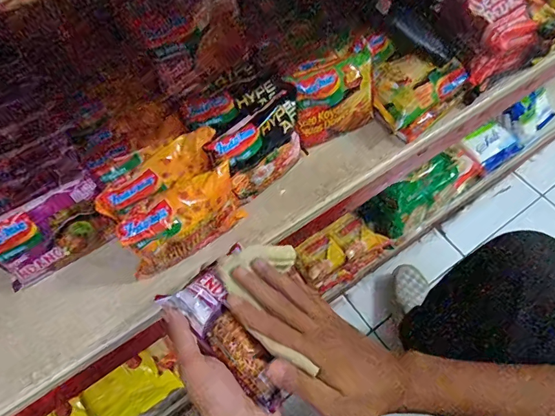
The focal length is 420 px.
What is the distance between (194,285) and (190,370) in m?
0.075

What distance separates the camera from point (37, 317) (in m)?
0.477

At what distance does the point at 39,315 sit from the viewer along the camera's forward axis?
1.566ft

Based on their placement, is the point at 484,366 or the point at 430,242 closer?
the point at 484,366

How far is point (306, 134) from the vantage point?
1.839ft

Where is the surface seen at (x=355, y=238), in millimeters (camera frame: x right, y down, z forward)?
(163, 64, 876)

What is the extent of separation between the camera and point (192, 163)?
479mm

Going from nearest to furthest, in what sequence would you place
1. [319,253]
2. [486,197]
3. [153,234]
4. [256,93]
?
[153,234] < [256,93] < [319,253] < [486,197]

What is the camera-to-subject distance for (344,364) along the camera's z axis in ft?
1.197

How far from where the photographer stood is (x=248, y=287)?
389mm

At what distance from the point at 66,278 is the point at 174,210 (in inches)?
6.79

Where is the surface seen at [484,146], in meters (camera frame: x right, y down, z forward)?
(0.531, -0.156, 1.052)

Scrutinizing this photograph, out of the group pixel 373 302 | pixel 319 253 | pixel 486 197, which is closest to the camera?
pixel 319 253

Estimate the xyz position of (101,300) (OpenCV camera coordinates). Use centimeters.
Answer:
(-19.9, 10.5, 49.2)

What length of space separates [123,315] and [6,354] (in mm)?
119

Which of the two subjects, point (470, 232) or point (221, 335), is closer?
point (221, 335)

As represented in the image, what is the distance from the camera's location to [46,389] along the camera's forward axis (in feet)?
1.429

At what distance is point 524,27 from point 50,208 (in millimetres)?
601

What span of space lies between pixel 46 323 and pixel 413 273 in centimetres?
72.3

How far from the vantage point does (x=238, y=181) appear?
501 mm

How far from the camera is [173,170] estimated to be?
472 millimetres

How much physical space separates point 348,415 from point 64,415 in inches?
15.34

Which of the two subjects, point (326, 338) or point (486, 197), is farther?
point (486, 197)
